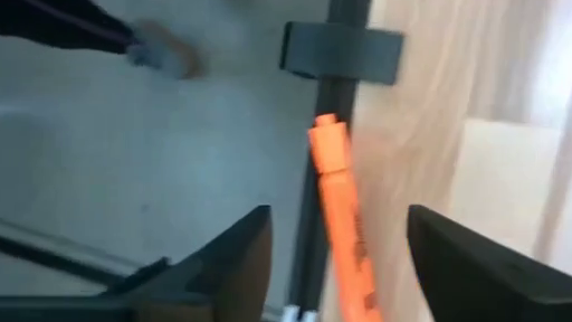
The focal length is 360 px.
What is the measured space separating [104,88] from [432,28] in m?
1.341

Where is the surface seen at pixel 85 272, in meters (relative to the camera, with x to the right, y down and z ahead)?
(-0.762, 0.424, 1.425)

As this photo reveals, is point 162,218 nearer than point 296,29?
No

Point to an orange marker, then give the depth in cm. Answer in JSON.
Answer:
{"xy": [343, 254], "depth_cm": 18.1}

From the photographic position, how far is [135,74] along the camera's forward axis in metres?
1.249

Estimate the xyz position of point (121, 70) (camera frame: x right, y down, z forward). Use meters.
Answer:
(-0.562, -0.309, 1.265)

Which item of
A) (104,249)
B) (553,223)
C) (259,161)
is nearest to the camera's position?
(553,223)

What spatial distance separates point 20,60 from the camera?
4.585 ft

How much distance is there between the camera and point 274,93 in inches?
43.66

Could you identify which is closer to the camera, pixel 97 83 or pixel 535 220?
pixel 535 220

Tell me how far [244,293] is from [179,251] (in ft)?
4.226

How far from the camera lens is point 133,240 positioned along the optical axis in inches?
52.57

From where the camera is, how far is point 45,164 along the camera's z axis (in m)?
1.424

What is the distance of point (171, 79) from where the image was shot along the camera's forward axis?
1.208 m

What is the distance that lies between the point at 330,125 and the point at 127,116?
1246mm

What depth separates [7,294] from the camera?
1567mm

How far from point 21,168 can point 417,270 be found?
173.2cm

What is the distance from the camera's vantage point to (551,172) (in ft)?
0.532
